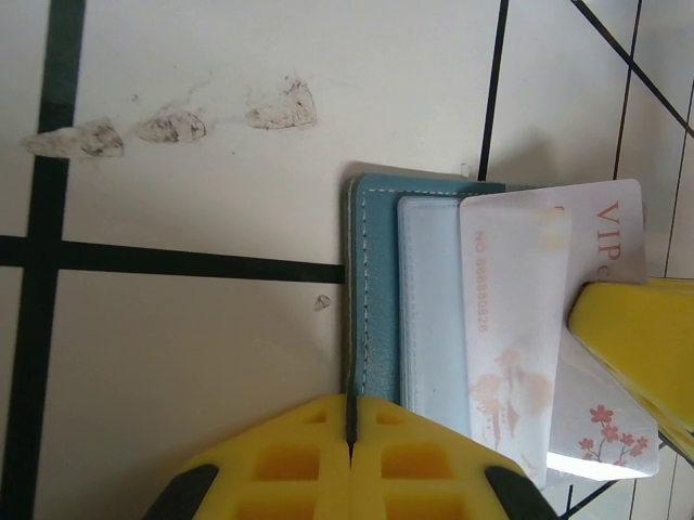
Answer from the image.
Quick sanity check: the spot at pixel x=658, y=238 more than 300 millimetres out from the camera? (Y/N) N.
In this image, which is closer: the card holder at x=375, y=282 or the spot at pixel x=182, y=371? It looks like the spot at pixel x=182, y=371 is nearer.
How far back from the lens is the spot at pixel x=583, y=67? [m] Approximately 0.155 metres.
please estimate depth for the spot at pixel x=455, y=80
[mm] Somewhere near 109 millimetres.
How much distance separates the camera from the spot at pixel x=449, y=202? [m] The camera is 0.104 metres from the spot at pixel x=449, y=202.
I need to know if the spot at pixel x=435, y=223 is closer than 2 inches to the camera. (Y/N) N.
